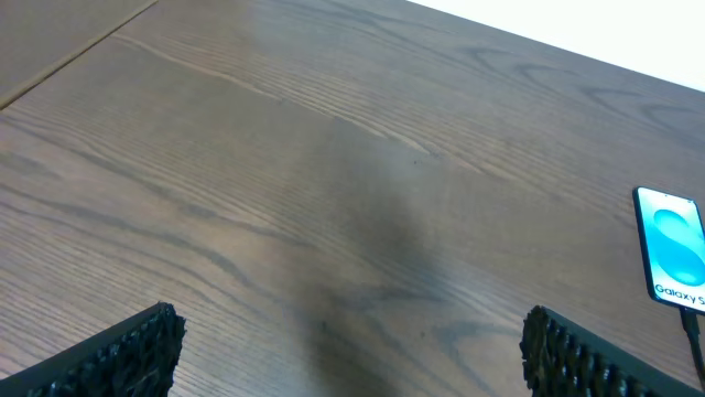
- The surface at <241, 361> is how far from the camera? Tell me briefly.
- The surface at <241, 361> sits about 0.315 m away.
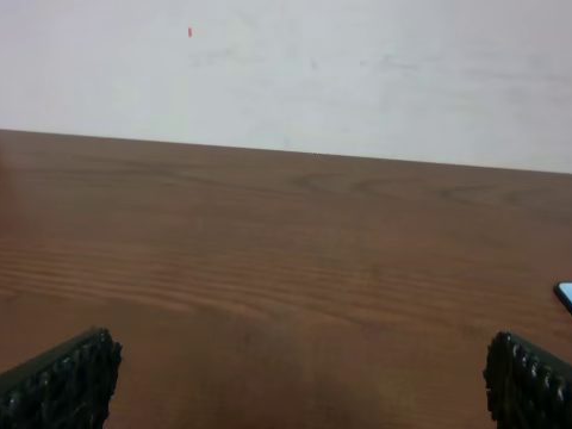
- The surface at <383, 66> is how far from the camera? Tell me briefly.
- The surface at <383, 66> sits about 0.536 m away.
